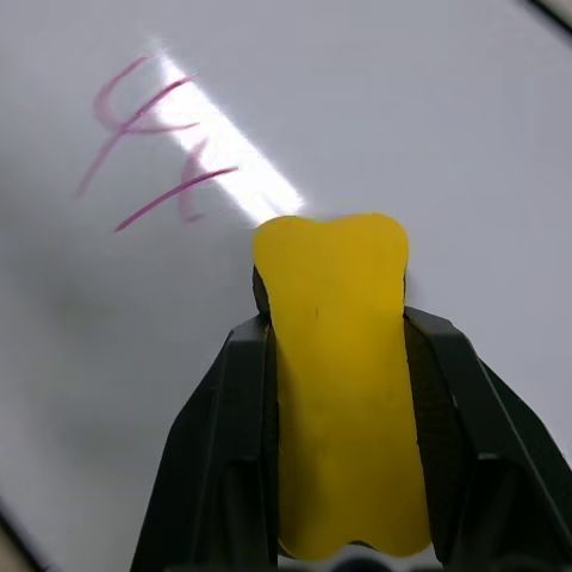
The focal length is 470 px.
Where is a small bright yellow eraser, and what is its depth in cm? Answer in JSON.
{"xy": [352, 485], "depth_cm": 8.0}
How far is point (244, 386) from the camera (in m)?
0.071
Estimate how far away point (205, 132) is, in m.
0.133
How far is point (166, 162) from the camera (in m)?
0.131
